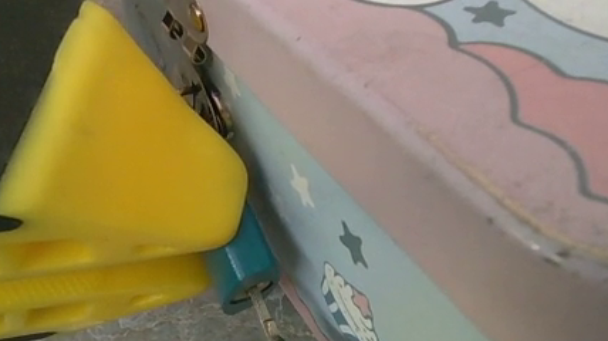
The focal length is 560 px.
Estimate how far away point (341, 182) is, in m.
0.071
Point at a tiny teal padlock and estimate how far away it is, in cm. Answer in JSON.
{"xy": [245, 264], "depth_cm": 9.1}
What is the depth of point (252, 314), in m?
0.177
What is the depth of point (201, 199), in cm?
8.7
